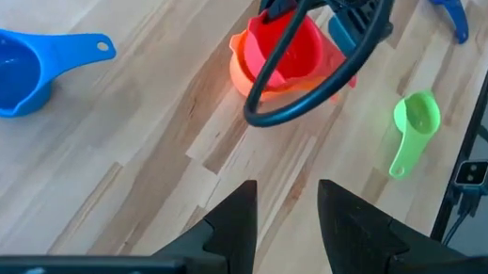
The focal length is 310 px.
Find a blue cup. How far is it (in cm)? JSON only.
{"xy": [13, 62], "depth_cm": 30.3}
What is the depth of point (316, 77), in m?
0.33
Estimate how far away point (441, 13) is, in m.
0.54
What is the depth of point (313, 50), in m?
0.33
